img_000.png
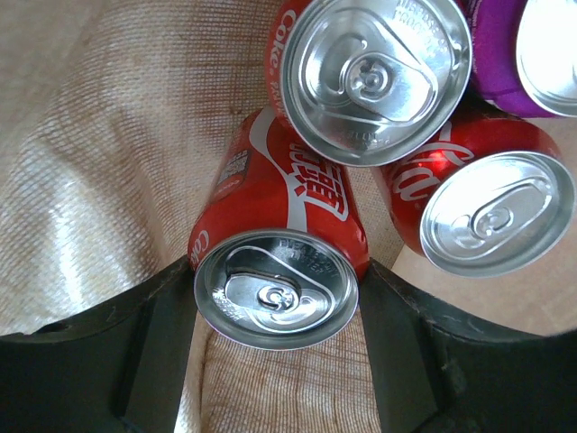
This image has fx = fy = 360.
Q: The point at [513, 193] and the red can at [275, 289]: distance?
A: Somewhere around 8.9 centimetres.
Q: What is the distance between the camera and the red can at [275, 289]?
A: It's about 11.3 centimetres away.
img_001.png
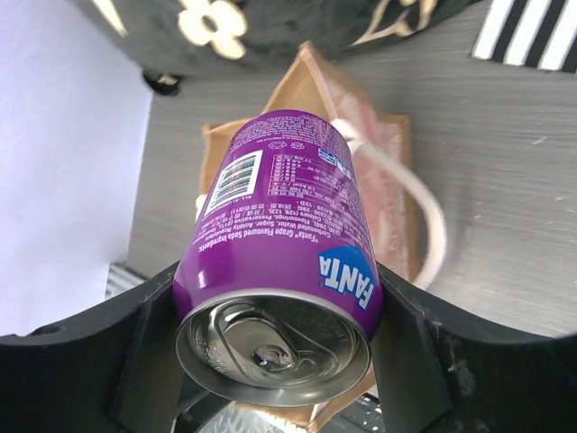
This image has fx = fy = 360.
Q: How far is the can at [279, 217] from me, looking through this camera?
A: It's 9.7 centimetres away.
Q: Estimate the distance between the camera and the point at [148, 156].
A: Its depth is about 84.4 centimetres.
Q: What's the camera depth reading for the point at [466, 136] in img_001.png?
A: About 46.3 centimetres from the camera.
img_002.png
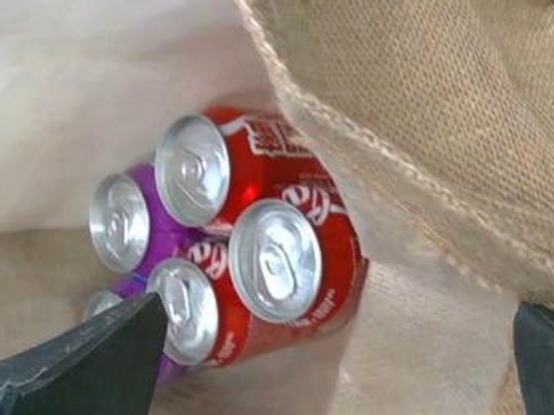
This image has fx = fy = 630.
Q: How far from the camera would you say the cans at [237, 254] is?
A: Approximately 28.6 centimetres.
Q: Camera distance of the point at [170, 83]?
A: Approximately 34.6 centimetres.
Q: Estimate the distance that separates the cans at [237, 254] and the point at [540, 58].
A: About 16.3 centimetres, straight-line.
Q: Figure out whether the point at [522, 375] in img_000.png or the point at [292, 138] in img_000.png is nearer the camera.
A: the point at [522, 375] in img_000.png
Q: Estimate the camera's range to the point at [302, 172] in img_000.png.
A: Around 12.0 centimetres.
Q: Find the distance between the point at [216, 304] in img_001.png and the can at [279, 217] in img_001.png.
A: Just about 2.8 centimetres.
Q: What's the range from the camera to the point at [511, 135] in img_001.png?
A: About 43.4 centimetres.
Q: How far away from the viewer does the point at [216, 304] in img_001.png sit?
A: Roughly 8.7 centimetres from the viewpoint.
